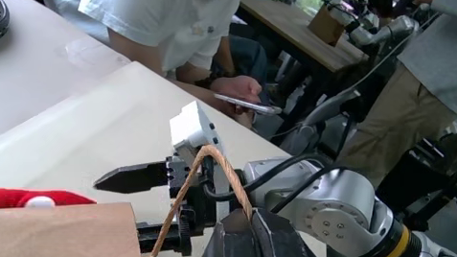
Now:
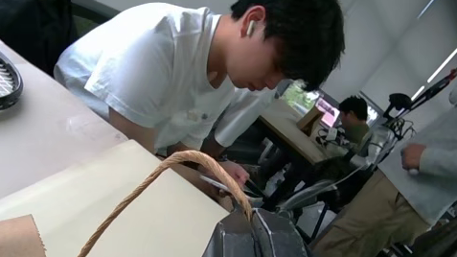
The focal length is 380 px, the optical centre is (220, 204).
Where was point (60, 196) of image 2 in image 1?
[66, 124]
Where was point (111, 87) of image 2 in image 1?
[106, 5]
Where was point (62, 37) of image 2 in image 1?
out of view
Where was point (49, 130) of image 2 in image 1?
[45, 59]
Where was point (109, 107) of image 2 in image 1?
[108, 29]
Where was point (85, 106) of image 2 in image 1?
[81, 31]
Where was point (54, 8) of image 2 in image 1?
out of view
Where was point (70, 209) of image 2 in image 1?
[78, 137]
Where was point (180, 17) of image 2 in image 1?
out of view
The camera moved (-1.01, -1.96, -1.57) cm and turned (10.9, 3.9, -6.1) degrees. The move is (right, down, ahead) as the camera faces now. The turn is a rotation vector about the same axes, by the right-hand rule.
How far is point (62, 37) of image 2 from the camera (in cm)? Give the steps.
Match in image 1: out of view, so can't triangulate
Depth by eye ≈ 90.9 cm
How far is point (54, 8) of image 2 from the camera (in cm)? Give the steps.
Match in image 1: out of view, so can't triangulate
Depth by eye ≈ 87.4 cm
